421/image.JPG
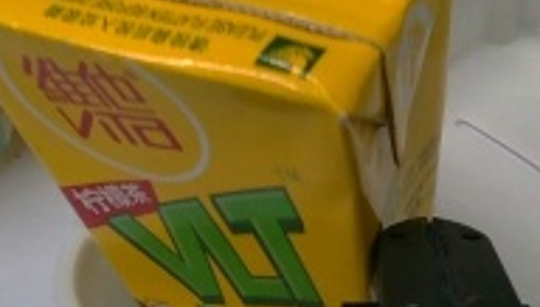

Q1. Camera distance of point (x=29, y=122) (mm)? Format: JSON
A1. {"estimate_mm": 106}

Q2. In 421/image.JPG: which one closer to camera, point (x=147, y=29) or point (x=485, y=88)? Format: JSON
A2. {"estimate": "point (x=147, y=29)"}

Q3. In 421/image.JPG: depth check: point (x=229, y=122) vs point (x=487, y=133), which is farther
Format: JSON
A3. {"estimate": "point (x=487, y=133)"}

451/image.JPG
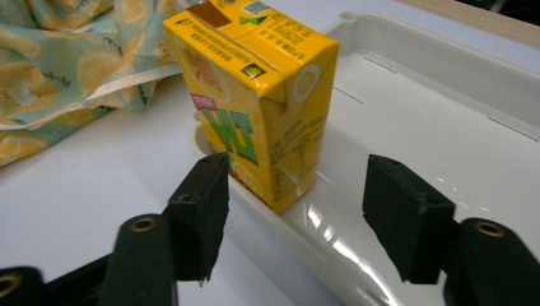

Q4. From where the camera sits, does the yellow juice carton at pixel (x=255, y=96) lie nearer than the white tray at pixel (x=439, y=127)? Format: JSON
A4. {"estimate": true}

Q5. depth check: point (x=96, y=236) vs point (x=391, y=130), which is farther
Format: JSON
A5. {"estimate": "point (x=391, y=130)"}

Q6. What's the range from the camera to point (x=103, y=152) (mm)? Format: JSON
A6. {"estimate_mm": 212}

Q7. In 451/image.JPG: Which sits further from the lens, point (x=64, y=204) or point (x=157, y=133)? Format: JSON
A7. {"estimate": "point (x=157, y=133)"}

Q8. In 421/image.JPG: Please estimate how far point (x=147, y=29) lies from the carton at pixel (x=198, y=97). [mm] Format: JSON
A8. {"estimate_mm": 11}

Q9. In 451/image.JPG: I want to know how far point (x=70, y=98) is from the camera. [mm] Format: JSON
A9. {"estimate_mm": 217}

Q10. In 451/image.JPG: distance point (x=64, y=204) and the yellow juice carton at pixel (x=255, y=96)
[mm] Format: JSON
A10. {"estimate_mm": 170}

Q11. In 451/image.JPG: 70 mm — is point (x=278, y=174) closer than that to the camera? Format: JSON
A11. {"estimate": false}

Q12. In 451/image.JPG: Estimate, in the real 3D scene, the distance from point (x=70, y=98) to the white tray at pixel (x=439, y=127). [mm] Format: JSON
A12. {"estimate_mm": 293}

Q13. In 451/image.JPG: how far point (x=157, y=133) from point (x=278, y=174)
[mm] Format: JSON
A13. {"estimate_mm": 127}

